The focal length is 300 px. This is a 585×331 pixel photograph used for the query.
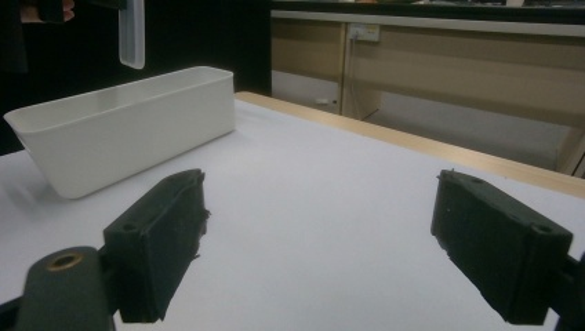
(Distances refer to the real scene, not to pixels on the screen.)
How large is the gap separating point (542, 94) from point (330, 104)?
4.354 ft

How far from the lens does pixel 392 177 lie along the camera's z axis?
37.7cm

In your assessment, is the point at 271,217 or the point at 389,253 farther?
the point at 271,217

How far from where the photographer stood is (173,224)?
7.6cm

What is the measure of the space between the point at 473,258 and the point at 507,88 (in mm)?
1633

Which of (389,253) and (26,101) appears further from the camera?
(26,101)

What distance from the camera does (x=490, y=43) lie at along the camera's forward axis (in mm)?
1325

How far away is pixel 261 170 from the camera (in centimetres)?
40.2

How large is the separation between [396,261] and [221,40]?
4.016ft

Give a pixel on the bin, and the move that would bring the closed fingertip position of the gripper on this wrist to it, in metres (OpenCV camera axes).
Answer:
(131, 130), offset (-0.205, -0.049, 0.253)

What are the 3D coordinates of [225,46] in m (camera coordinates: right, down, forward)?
(-0.285, -0.510, 1.282)

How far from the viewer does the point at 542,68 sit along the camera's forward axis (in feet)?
4.100

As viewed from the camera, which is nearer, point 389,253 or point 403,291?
point 403,291

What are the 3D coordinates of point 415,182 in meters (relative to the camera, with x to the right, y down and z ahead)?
(0.151, 0.021, 0.365)

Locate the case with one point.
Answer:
(131, 35)

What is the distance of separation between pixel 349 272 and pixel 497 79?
1510 mm

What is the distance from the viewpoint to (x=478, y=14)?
42.57 inches

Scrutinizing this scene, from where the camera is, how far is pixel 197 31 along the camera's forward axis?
1148 millimetres

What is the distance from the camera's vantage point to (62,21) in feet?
1.062
